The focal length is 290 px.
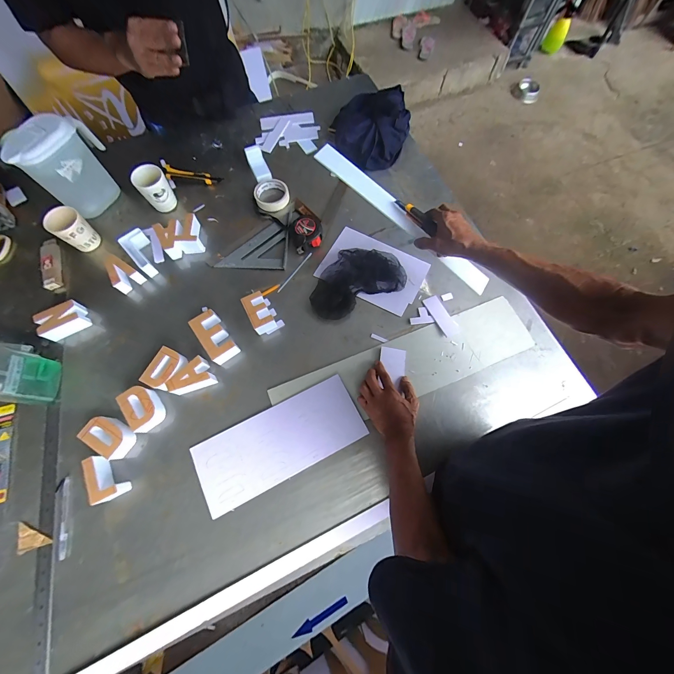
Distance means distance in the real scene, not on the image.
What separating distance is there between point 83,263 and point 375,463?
0.861 m

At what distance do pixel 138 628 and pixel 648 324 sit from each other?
896 mm

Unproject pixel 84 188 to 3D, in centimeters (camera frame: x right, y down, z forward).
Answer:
(-61.3, -36.0, 70.6)

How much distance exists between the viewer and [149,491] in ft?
1.833

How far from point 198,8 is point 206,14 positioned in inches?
2.14

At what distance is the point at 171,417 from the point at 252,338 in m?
0.236

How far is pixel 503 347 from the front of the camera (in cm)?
68.4

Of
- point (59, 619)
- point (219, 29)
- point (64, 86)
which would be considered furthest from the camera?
point (64, 86)

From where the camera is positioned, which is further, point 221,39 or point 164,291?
point 221,39

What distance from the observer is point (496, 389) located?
65.0cm

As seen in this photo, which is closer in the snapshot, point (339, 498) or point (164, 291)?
point (339, 498)

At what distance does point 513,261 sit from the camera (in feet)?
1.607

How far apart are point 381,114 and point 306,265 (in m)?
0.469

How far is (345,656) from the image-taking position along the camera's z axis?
97.8 cm

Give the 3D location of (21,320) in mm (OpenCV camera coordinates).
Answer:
(-726, -37, 670)

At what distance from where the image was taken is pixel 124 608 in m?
0.505

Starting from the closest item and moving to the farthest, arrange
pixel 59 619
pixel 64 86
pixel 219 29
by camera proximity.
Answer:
pixel 59 619
pixel 219 29
pixel 64 86

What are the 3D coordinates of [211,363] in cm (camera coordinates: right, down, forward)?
(-28.0, 5.9, 64.7)

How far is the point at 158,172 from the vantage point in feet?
2.321

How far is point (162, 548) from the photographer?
1.737 feet

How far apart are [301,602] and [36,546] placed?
926 mm

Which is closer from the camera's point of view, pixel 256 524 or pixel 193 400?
pixel 256 524

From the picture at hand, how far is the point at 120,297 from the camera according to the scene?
727mm
